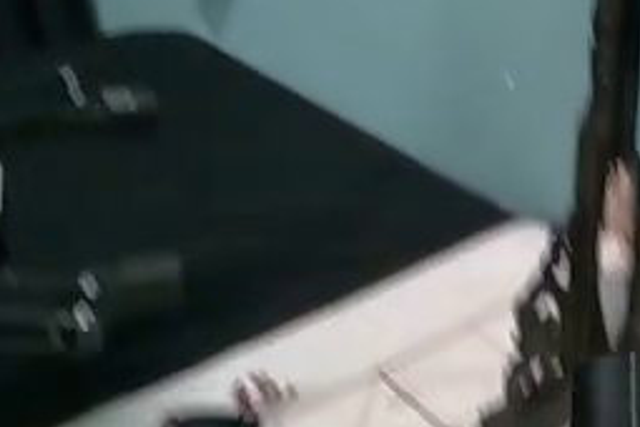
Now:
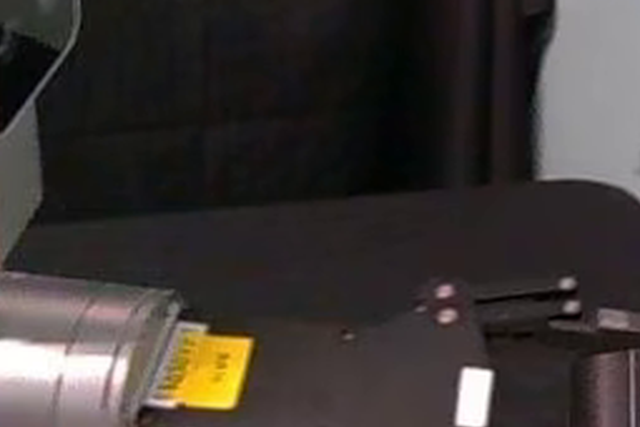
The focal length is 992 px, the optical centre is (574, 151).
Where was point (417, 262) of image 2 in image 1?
out of view
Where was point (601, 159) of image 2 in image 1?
[157, 4]
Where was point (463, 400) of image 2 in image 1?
out of view
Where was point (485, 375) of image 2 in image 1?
out of view
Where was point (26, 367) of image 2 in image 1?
out of view
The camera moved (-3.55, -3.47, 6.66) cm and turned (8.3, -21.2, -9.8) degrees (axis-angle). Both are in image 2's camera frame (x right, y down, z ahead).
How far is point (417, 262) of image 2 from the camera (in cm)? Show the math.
Match in image 1: out of view, so can't triangulate
Estimated depth ~ 66.7 cm
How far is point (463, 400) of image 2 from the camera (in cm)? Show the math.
Match in image 1: out of view, so can't triangulate
Estimated depth ~ 28.8 cm
